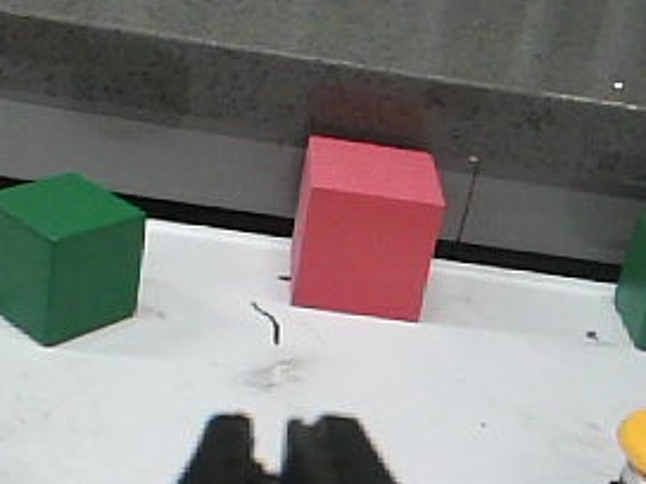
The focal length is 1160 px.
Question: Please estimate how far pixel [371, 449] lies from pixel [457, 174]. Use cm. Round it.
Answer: 47 cm

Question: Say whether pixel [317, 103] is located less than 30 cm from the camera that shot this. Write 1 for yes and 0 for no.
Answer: 0

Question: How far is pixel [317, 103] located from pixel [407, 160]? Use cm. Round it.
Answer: 5 cm

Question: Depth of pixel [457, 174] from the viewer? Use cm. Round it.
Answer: 58 cm

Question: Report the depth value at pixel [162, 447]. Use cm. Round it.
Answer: 42 cm

